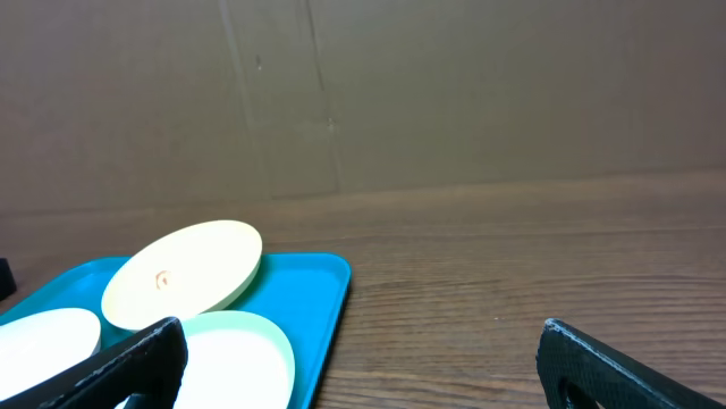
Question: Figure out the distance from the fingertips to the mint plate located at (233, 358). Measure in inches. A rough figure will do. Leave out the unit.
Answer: 11

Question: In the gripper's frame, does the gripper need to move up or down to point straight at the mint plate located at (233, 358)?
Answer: down

